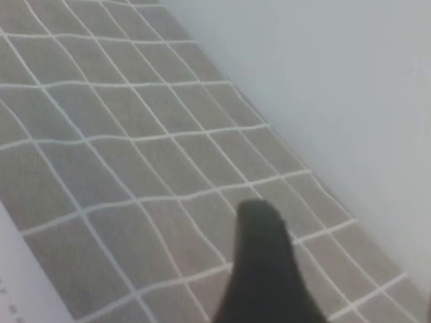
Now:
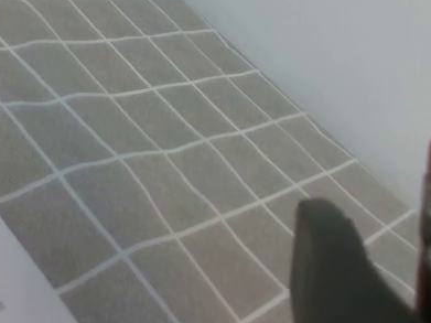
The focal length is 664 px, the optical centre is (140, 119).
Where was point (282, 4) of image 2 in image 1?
[297, 65]
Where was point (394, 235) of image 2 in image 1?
[386, 297]
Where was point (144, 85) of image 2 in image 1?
[163, 131]
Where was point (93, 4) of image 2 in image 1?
[119, 49]
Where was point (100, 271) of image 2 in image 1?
[115, 308]
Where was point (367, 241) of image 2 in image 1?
[360, 301]
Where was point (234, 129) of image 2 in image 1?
[243, 181]
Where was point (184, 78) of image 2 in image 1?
[199, 128]
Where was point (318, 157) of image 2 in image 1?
[320, 214]
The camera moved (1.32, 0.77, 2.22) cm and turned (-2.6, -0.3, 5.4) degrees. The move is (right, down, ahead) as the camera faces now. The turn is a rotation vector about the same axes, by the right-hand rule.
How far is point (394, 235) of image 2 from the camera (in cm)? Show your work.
Match in image 1: (386, 297)
Lens distortion: small
Corrected for the turn = (386, 297) rotated by (2.6, 0.3, -5.4) degrees = (402, 242)
Disparity in x = 402 - 394 = 8 px, too small to triangulate
Depth ≈ 38.7 cm
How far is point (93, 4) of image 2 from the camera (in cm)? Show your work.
Match in image 1: (119, 49)
Lens distortion: small
Corrected for the turn = (119, 49) rotated by (2.6, 0.3, -5.4) degrees = (114, 21)
Disparity in x = 114 - 93 = 21 px
Pixels from centre = 114 - 140 = -26 px
Depth = (focal length * move right - pixels from centre * move ahead) / disparity = (664 * 1.32 - (-26) * 2.22) / 21 = (876.48 - (-57.72)) / 21 = 934.2 / 21 = 44.5 cm
